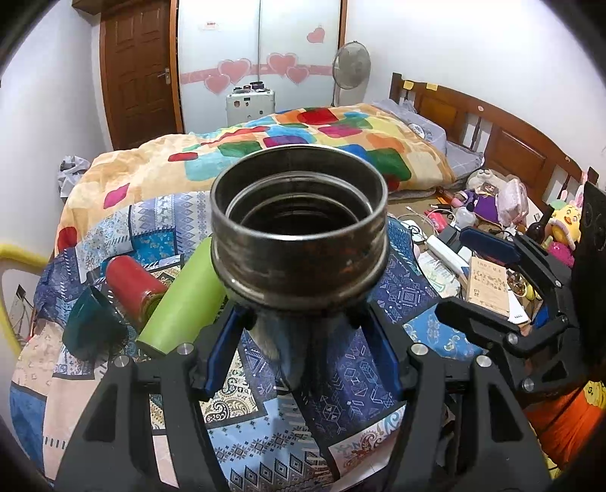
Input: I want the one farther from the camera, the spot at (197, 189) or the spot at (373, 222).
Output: the spot at (197, 189)
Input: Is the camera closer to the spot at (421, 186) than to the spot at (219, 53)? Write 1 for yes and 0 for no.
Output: 1
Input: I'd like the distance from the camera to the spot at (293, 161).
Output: approx. 0.103 m
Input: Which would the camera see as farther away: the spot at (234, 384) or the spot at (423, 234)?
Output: the spot at (423, 234)
